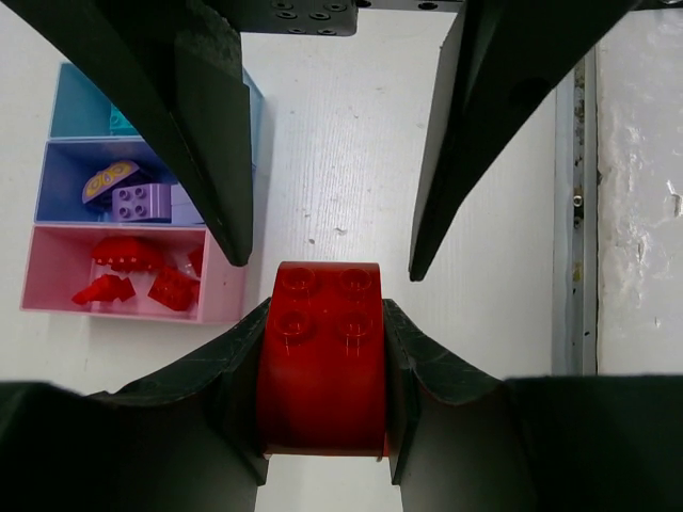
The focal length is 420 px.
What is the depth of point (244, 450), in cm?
9.6
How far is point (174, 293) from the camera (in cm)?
37.3
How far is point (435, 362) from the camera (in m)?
0.088
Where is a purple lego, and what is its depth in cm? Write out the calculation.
Position in the image: (141, 203)
Edges: (113, 202), (170, 202)
Size in the image = 170 - 113 = 57 px
Actual size: about 5.3 cm
Distance = focal length * actual size / size in the image = 420 * 5.3 / 57 = 39.1 cm
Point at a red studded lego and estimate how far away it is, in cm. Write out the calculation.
Position in the image: (108, 288)
Edges: (82, 290), (132, 286)
Size in the image = sqrt((132 - 82)^2 + (290 - 286)^2) = 50 px
Actual size: about 4.4 cm
Distance = focal length * actual size / size in the image = 420 * 4.4 / 50 = 37.0 cm
